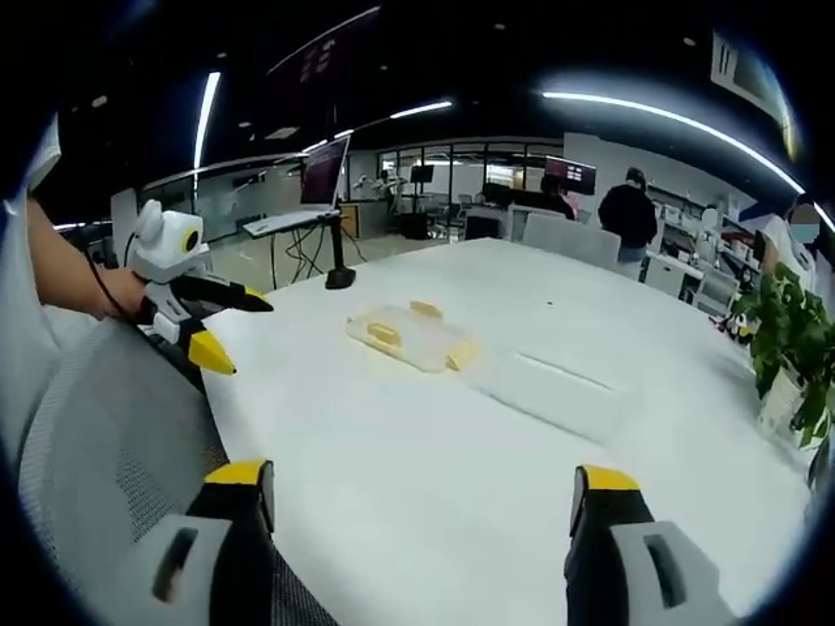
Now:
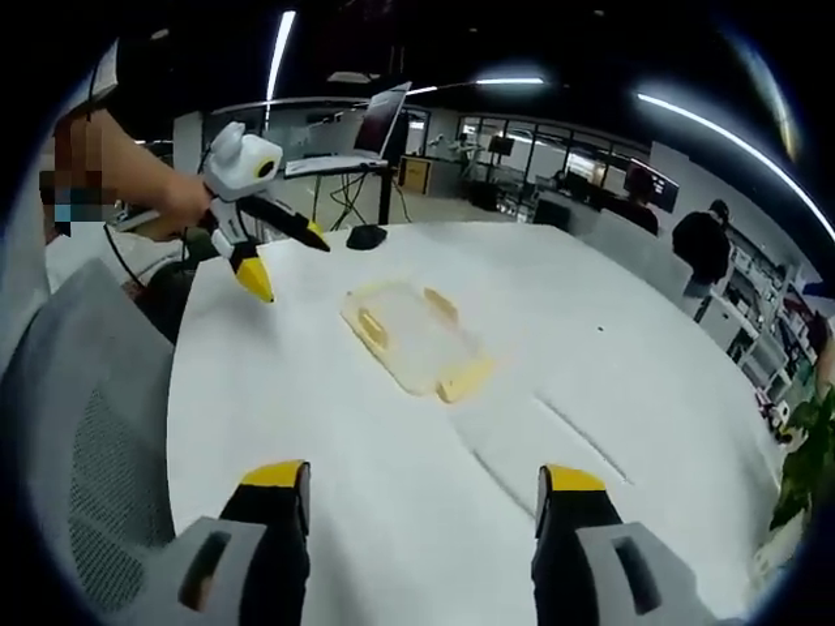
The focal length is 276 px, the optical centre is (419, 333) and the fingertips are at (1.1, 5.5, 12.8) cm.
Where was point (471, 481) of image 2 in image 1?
[498, 413]
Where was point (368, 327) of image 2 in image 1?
[381, 335]
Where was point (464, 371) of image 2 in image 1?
[460, 349]
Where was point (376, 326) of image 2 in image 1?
[389, 332]
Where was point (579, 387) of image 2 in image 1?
[551, 343]
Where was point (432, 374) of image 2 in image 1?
[441, 356]
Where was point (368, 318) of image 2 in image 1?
[379, 328]
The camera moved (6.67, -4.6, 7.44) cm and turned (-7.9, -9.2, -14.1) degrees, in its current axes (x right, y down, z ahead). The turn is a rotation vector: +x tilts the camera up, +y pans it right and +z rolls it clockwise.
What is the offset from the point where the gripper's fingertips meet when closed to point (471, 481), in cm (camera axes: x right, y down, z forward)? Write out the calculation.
Same point in image 1: (498, 413)
Lens distortion: too large to triangulate
Depth by eye ≈ 19.0 cm
Right of the camera ≈ 4.1 cm
Down from the camera ≈ 11.6 cm
Offset = (right, down, depth) - fingertips = (4.1, 11.6, 19.0) - (1.1, 5.5, 12.8) = (3.0, 6.1, 6.2) cm
Would the fingertips close on that exact spot? no
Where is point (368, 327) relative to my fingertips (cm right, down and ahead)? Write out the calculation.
Same point in image 1: (381, 335)
Lens distortion: small
With the camera's turn undone = (381, 335) rotated by (7.9, 9.2, 14.1) degrees = (430, 293)
Disparity in x = 430 - 368 = 62 px
Pixels from centre = 430 - 419 = 11 px
Depth = (focal length × move right - pixels from centre × move ahead) / disparity = (276 × 6.67 - 11 × 7.44) / 62 = (1840.92 - 81.84) / 62 = 1759.08 / 62 = 28.4 cm
Right of the camera = (x - centre x) × depth / focal length = (368 - 419) × 28.4 / 276 = -5.2 cm
Down from the camera = (y - centre y) × depth / focal length = (327 - 333) × 28.4 / 276 = -0.6 cm
Offset = (right, down, depth) - fingertips = (-5.2, -0.6, 28.4) - (1.1, 5.5, 12.8) = (-6.3, -6.1, 15.6) cm
Would the fingertips close on that exact spot? no
